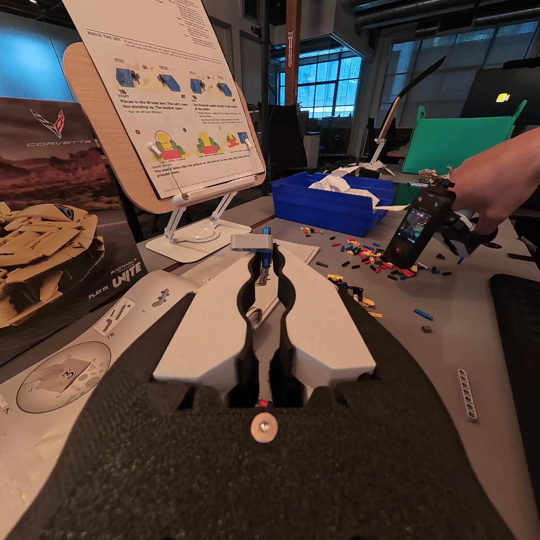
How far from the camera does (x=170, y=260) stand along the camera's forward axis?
47.5 cm

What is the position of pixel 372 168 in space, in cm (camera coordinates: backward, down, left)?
(-133.3, -59.8, -60.3)

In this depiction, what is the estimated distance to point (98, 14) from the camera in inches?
12.60

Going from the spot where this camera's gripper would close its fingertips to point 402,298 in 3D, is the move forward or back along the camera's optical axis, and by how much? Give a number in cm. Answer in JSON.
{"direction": "forward", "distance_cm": 21.2}

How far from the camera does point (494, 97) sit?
4.182 metres

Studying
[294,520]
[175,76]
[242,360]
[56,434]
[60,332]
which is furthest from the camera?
[175,76]

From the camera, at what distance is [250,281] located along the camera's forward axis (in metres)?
0.102

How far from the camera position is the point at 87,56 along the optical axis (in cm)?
30.8

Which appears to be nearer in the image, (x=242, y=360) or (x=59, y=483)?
(x=59, y=483)

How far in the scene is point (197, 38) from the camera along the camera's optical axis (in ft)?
1.449

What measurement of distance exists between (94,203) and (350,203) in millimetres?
488

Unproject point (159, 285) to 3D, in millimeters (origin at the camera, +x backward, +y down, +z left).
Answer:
(-337, 23, 164)

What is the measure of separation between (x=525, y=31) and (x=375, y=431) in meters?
8.037

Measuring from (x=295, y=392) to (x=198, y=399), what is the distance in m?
0.205

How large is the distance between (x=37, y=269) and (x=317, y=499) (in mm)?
378

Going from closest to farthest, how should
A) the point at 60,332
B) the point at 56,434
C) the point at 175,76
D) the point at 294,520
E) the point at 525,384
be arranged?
1. the point at 294,520
2. the point at 56,434
3. the point at 525,384
4. the point at 60,332
5. the point at 175,76

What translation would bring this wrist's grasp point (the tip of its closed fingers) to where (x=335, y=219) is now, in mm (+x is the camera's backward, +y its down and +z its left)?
(-422, -114, -167)

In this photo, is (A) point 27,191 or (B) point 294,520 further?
(A) point 27,191

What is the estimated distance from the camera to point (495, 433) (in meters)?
0.205

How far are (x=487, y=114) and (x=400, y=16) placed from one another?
8.341ft

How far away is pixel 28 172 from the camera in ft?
0.841

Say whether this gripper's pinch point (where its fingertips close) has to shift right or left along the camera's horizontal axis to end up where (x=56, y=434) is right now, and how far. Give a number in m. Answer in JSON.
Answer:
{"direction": "left", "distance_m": 0.194}

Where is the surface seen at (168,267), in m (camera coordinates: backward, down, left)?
(-0.451, -0.005, 0.201)

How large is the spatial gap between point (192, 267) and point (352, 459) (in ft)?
1.457

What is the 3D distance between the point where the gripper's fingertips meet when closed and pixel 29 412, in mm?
288

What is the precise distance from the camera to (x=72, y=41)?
281.3 centimetres

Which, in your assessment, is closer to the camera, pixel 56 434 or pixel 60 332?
pixel 56 434
